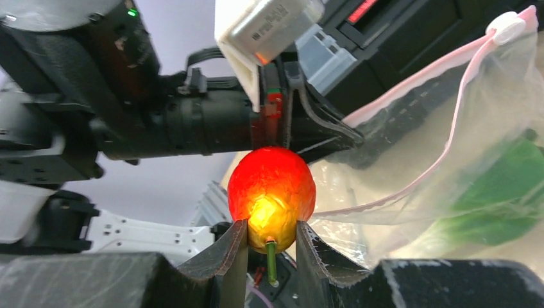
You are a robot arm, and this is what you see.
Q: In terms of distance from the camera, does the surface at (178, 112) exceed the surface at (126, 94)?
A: yes
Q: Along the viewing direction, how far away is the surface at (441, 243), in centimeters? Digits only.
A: 38
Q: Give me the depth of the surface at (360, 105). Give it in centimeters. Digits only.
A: 40
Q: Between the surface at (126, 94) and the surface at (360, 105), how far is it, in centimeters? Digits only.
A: 32
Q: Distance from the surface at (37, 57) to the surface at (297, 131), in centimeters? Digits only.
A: 16
